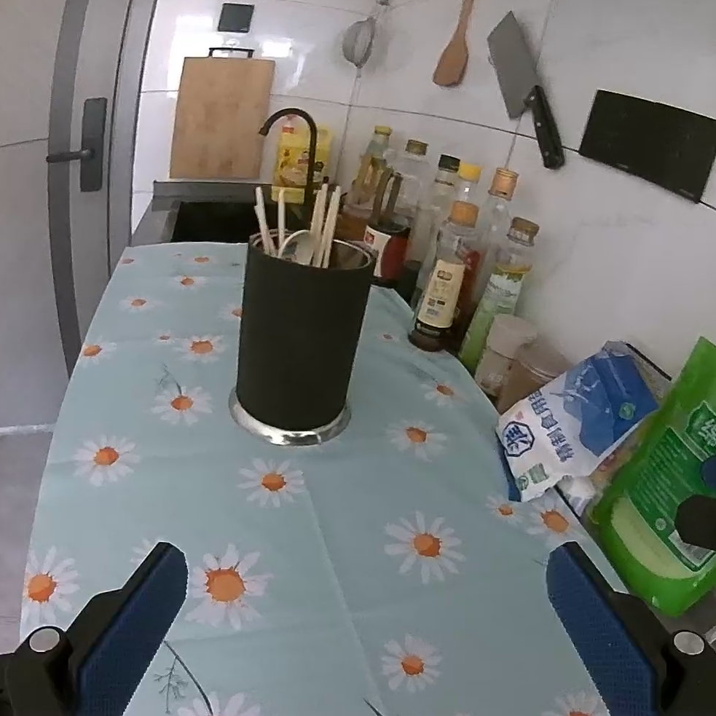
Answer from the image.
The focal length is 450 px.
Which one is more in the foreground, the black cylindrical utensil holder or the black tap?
The black cylindrical utensil holder.
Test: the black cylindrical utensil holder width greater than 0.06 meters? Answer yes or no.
Yes.
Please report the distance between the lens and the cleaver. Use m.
Approximately 0.461 meters.
